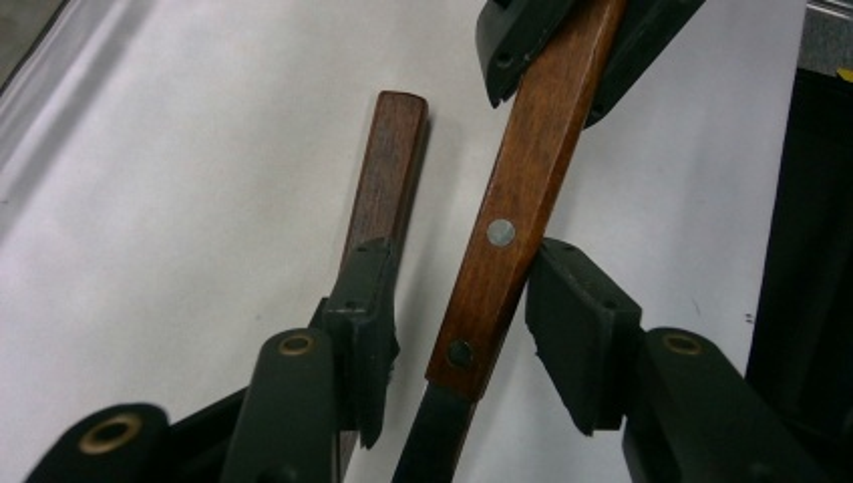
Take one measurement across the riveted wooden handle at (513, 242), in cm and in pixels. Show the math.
Physical span ≈ 1.3 cm
Edges: (474, 228), (537, 251)
Span in pixels = √((537 − 474)² + (251 − 228)²) = 67 px
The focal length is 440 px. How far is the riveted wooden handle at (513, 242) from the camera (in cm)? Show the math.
Distance from the camera = focal length × physical span ÷ span in pixels = 440 × 1.3 ÷ 67 = 8.5 cm
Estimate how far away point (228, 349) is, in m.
0.127
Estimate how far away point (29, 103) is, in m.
0.141
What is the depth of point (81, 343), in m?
0.125
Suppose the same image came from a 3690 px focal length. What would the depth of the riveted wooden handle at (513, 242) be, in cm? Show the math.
Distance from the camera = focal length × physical span ÷ span in pixels = 3690 × 1.3 ÷ 67 = 71.6 cm
